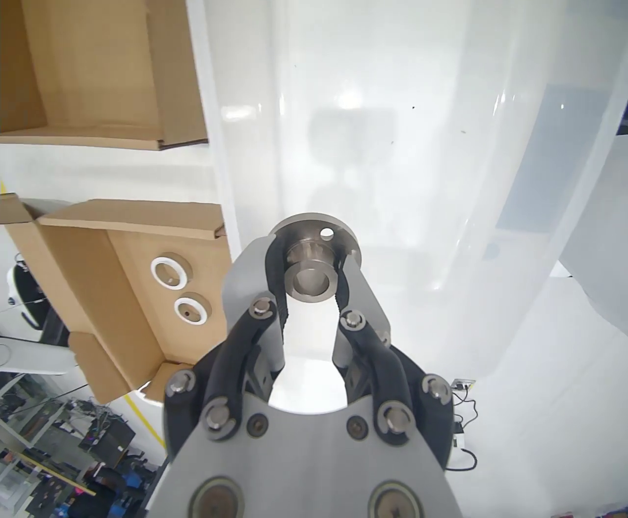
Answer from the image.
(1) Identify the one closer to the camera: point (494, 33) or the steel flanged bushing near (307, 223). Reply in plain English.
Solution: The steel flanged bushing near (307, 223) is closest.
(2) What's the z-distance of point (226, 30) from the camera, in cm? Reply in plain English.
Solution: I'd say 17.3cm.
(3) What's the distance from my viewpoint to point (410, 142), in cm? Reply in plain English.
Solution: That's 18.8cm.
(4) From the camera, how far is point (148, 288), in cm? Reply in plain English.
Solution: Approximately 33.5cm.
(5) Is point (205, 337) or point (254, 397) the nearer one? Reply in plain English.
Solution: Looks like point (254, 397).
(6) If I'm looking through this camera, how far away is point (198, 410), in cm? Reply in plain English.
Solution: Approximately 6.8cm.
